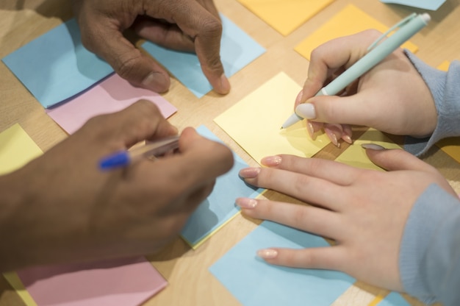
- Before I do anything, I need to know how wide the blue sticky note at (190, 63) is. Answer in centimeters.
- 7.7 centimetres
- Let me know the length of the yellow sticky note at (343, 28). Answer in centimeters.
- 9.9 centimetres
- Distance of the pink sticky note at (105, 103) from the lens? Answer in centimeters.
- 50.8 centimetres
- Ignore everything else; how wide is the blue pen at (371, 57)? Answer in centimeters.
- 1.2 centimetres
